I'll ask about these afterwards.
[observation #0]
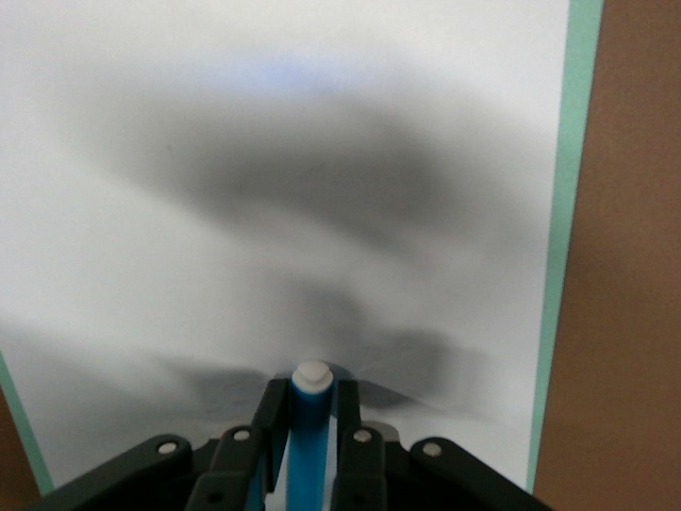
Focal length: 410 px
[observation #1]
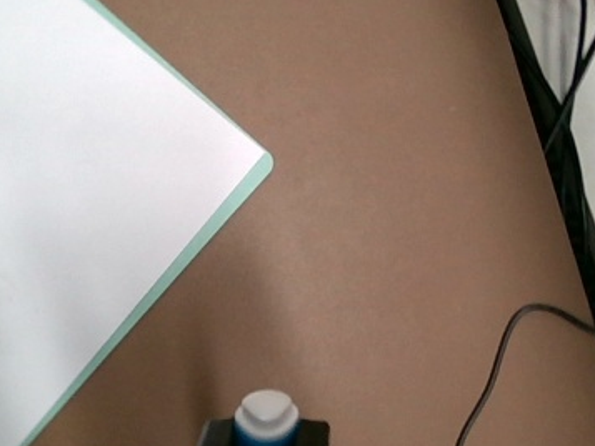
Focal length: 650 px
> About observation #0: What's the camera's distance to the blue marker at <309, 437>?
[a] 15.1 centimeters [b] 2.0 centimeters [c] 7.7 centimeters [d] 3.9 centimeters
a
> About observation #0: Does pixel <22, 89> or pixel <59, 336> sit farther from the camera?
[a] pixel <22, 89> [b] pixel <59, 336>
b
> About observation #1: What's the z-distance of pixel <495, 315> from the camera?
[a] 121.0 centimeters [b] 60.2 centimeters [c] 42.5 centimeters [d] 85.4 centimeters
c
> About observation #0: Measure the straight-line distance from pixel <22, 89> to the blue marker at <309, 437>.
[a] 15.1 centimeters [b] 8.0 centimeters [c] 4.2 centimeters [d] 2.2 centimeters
a
